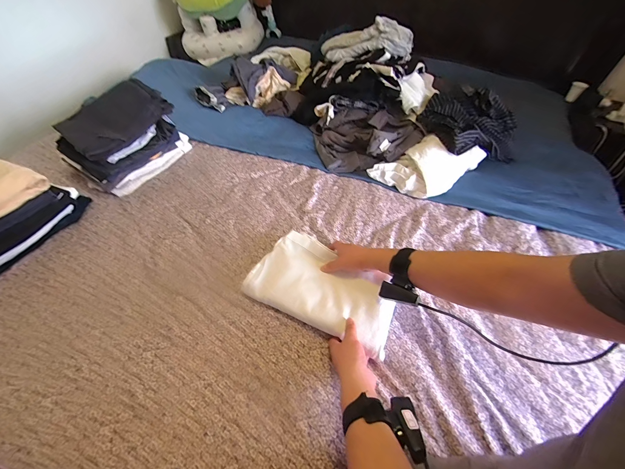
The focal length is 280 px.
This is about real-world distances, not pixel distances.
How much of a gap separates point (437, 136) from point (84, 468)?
1026 millimetres

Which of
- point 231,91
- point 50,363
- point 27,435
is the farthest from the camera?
point 231,91

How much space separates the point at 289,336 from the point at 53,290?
48.4cm

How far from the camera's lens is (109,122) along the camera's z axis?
0.698 meters

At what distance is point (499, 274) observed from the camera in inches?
14.50

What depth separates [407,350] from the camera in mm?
531

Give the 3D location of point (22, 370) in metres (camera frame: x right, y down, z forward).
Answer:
(-0.485, 0.228, 0.465)

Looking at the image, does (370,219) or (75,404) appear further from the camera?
(370,219)

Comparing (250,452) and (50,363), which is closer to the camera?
(250,452)

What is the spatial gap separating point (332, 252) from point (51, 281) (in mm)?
585

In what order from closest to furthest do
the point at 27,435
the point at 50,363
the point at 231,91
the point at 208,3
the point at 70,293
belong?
1. the point at 27,435
2. the point at 50,363
3. the point at 70,293
4. the point at 231,91
5. the point at 208,3

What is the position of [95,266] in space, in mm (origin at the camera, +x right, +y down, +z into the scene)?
(-468, 68, 599)

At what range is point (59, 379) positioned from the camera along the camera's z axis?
18.20 inches

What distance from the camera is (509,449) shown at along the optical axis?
0.439 metres

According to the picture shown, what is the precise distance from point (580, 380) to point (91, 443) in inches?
32.55

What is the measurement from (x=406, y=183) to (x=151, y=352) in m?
0.723

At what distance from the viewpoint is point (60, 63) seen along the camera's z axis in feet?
4.528

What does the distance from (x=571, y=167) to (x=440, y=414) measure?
2.982 ft

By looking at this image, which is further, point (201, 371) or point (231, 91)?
point (231, 91)

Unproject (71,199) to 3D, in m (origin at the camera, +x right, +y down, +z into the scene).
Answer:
(-0.593, -0.086, 0.683)

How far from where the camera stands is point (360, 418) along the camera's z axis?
13.62 inches

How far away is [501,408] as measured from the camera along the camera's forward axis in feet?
1.546

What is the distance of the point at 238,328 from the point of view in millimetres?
542
